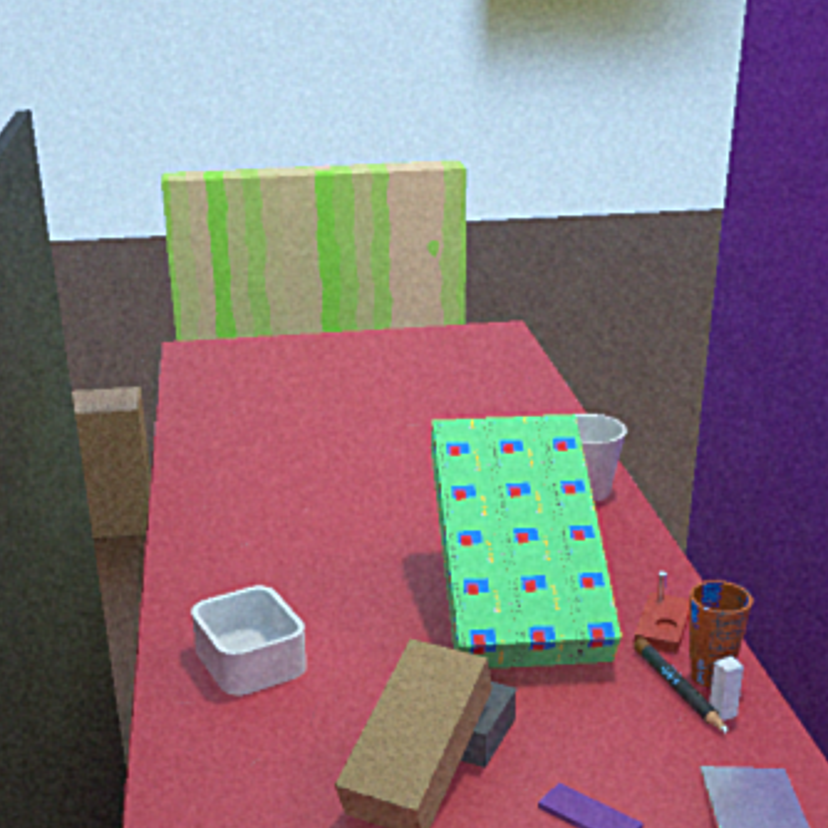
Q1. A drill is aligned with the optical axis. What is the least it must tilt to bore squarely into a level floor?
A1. about 66°

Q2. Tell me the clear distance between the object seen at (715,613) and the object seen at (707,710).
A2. about 1.2cm

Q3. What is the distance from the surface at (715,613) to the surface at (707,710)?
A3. about 8.1cm

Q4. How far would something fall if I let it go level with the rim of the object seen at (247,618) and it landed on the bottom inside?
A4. about 3.9cm

